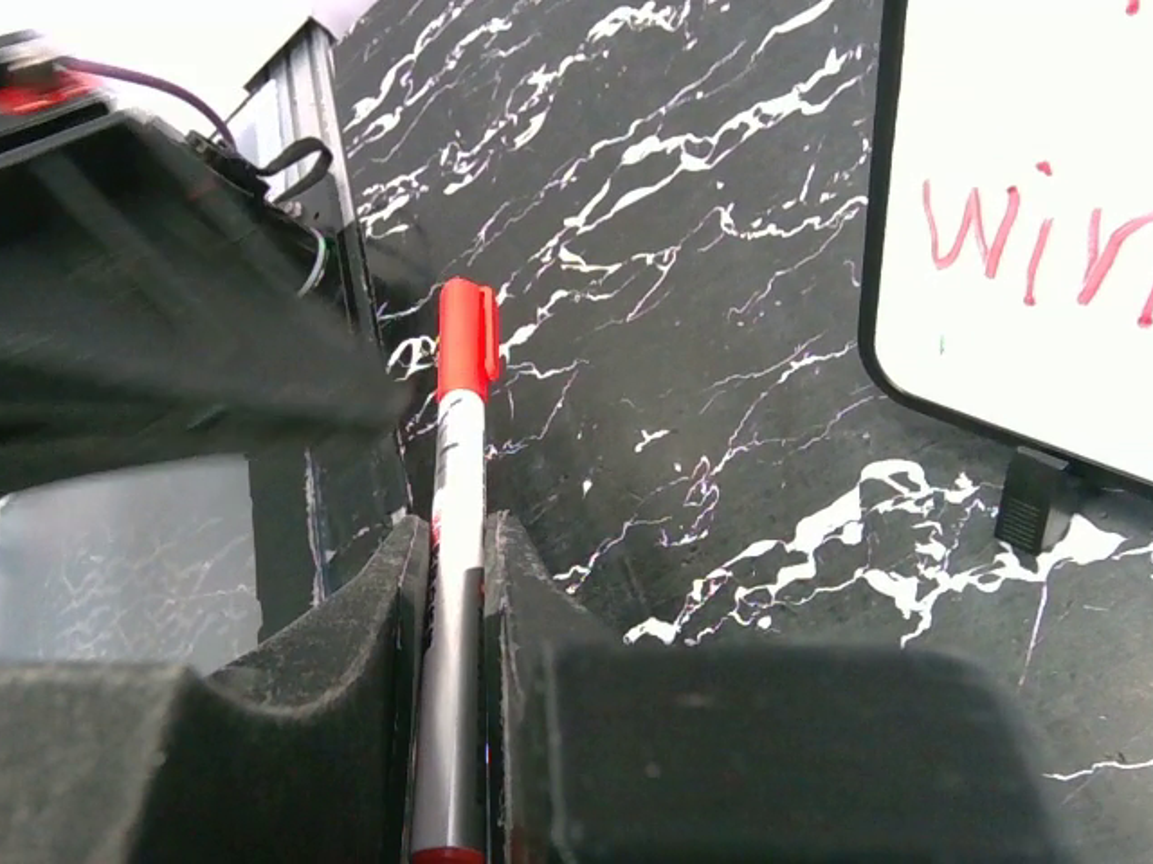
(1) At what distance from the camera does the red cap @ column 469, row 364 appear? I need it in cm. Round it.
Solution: About 17 cm from the camera.
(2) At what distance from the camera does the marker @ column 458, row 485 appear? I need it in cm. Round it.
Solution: About 15 cm from the camera.
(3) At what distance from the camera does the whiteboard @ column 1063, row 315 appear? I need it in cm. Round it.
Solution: About 20 cm from the camera.
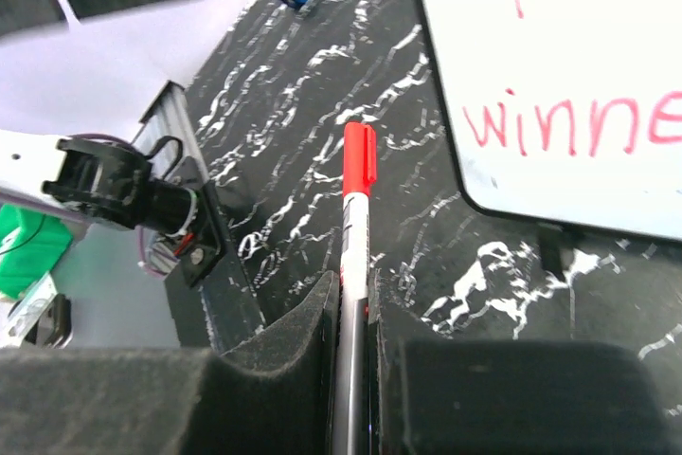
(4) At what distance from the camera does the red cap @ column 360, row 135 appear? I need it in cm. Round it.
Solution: About 18 cm from the camera.
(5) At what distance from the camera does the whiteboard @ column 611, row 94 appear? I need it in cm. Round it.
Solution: About 17 cm from the camera.
